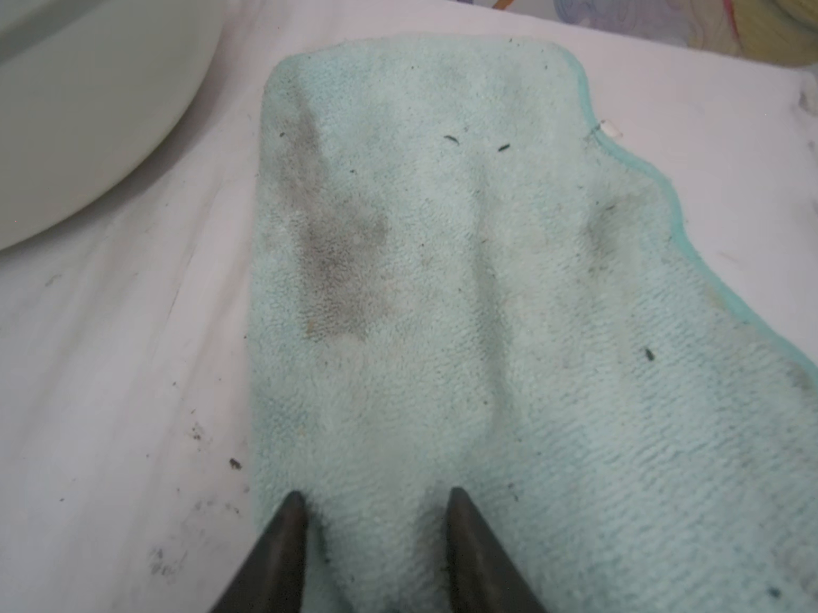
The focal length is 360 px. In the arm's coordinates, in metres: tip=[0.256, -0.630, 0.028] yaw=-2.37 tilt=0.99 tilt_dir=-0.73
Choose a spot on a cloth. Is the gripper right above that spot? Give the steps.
Cloth: pixel (501, 338)
Spot straight below the gripper: (378, 511)
Offset right in the picture ≈ 0.039 m
Offset up in the picture ≈ 0.044 m
Picture right, in the arm's axes = (cos(yaw), sin(yaw)) = (cos(-2.37), sin(-2.37)) = (-0.717, -0.697)
Picture up, in the arm's axes = (-sin(yaw), cos(yaw)) = (0.697, -0.717)
Move = offset right × picture right + offset up × picture up = 0.039 × (-0.717, -0.697) + 0.044 × (0.697, -0.717) = (0.003, -0.059) m
Goal = tip + move = (0.256, -0.630) + (0.003, -0.059) = (0.259, -0.689) m
Distance to move = √(0.003² + (-0.059)²) = 0.059 m
Lined up (within 0.02 m)? 0.059 ≥ 0.02, so no
